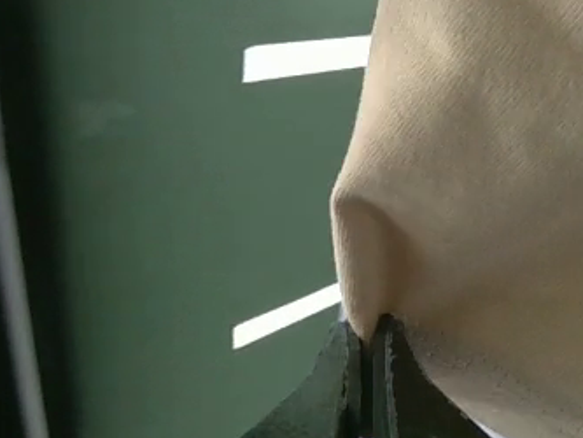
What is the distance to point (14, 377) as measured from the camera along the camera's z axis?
1566 mm

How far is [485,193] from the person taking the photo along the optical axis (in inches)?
5.66

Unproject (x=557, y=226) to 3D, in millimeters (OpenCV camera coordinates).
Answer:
(59, 2, 148)

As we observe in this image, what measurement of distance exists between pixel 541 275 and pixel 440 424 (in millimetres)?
80

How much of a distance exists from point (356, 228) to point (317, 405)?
4.7cm

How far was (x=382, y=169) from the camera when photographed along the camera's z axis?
0.468ft

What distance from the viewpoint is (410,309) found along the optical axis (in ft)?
0.499

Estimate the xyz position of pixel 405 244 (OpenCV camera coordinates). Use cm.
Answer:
(2.4, 0.5, 14.4)

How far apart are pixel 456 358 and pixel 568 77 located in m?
0.068

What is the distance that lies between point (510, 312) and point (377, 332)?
0.139 feet

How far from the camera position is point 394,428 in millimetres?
85

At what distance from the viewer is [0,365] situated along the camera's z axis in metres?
1.561

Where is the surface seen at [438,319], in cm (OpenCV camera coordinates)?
(3.4, 2.3, 15.6)

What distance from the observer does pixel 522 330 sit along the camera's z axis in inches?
6.15

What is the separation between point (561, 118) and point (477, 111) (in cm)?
1.8

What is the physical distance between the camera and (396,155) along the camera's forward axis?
0.468 ft

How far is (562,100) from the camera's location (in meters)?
0.139
